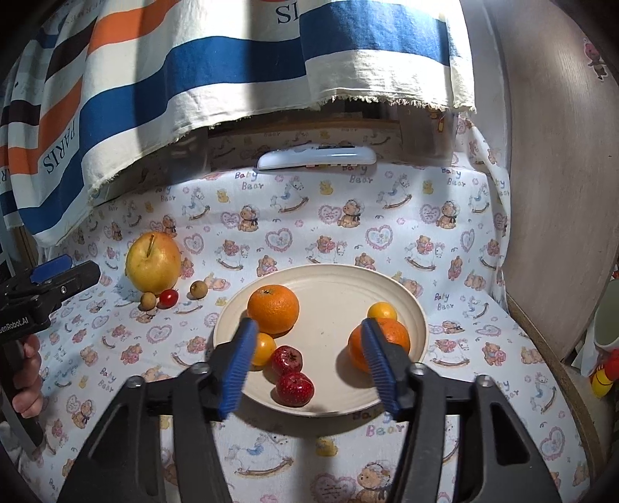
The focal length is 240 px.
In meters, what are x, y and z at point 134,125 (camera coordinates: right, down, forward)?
(-0.218, -0.168, 0.199)

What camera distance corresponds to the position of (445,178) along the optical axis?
0.257 m

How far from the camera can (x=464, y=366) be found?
17.6 centimetres

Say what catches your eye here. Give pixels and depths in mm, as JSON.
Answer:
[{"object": "plate", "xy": [410, 305], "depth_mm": 220}]

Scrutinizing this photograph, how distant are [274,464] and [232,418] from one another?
0.050 meters

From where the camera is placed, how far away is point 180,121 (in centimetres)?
18.8

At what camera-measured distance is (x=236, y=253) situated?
32.3cm

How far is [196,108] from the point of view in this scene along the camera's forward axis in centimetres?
18.5

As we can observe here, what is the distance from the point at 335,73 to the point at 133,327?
366 mm

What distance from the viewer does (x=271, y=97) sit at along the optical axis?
25.4 cm

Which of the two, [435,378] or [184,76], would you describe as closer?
[435,378]

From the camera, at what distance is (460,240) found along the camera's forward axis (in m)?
0.267

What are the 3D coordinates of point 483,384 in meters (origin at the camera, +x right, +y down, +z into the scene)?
(0.061, 0.043, 0.058)

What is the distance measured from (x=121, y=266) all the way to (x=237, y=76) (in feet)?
1.209

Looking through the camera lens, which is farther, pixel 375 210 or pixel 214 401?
pixel 375 210

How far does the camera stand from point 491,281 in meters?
0.280

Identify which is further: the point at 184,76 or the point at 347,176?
the point at 347,176

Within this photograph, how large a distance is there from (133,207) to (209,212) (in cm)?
14.5
